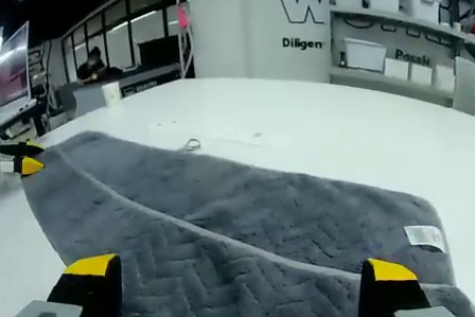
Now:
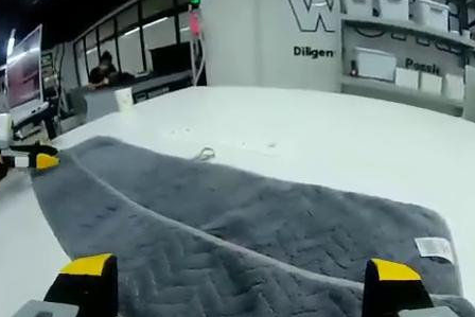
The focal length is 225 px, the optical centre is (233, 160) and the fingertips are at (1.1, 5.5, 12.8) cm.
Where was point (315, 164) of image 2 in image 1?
[302, 153]
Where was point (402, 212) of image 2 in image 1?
[391, 200]
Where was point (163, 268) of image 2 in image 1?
[148, 260]
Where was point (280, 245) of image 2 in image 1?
[265, 234]
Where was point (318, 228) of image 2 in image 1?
[304, 217]
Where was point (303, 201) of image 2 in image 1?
[289, 190]
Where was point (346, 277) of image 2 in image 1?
[333, 266]
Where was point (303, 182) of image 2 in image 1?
[289, 171]
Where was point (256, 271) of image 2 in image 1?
[240, 261]
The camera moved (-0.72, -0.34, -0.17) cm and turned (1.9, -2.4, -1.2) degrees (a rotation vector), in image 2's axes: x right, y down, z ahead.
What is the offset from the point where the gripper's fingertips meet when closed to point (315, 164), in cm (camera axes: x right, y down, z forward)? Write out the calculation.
In image 1: (302, 153)
Lens distortion: small
Corrected for the turn = (302, 153) rotated by (-1.9, 2.4, 1.2) degrees = (312, 162)
Parallax in x = 312 − 315 = -3 px, too small to triangulate
Depth ≈ 31.1 cm
Right of the camera ≈ 11.8 cm
Down from the camera ≈ 0.7 cm
Offset = (right, down, depth) − fingertips = (11.8, 0.7, 31.1) − (1.1, 5.5, 12.8) = (10.7, -4.8, 18.3) cm
Between the fingers? no
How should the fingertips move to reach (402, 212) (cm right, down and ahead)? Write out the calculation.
In image 1: (391, 200)
Lens distortion: too large to triangulate
Depth ≈ 19.2 cm
Right of the camera ≈ 18.6 cm
Down from the camera ≈ 5.8 cm
Offset = (right, down, depth) − fingertips = (18.6, 5.8, 19.2) − (1.1, 5.5, 12.8) = (17.5, 0.3, 6.4) cm
Between the fingers? no
